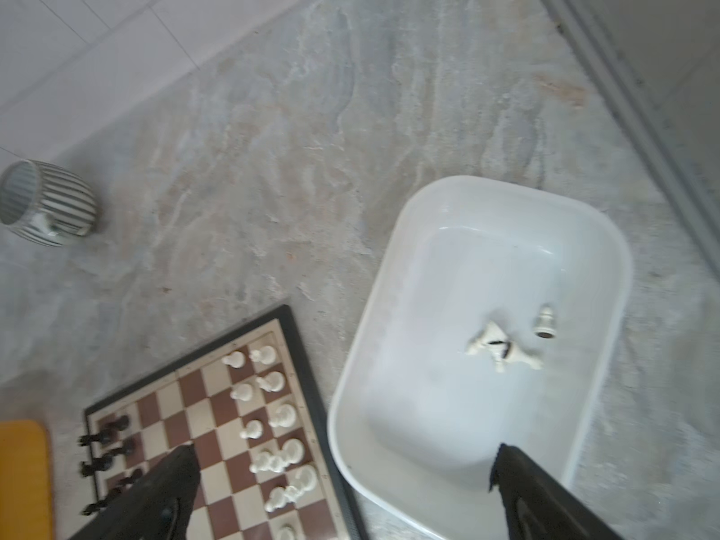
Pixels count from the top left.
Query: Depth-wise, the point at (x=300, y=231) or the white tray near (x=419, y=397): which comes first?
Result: white tray near (x=419, y=397)
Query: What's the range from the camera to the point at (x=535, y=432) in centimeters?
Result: 24.7
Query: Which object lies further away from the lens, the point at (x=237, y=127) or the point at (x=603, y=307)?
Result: point at (x=237, y=127)
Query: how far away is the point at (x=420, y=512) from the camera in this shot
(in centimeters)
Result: 21.7
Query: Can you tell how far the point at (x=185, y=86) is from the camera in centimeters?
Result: 44.4
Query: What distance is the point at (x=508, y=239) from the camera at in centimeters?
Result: 29.6
